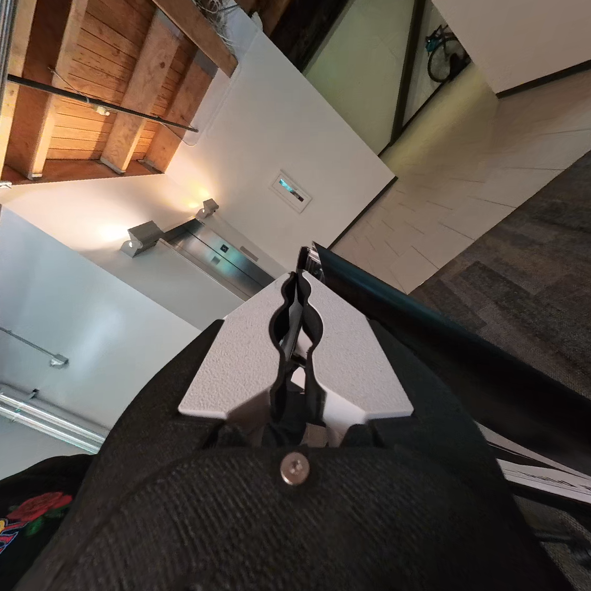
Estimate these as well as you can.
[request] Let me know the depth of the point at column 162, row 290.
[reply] approx. 2.47 m
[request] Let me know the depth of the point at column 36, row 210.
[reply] approx. 2.13 m
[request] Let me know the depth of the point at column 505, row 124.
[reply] approx. 2.52 m
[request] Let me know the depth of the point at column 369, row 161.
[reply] approx. 4.09 m
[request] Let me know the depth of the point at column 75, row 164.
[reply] approx. 3.01 m
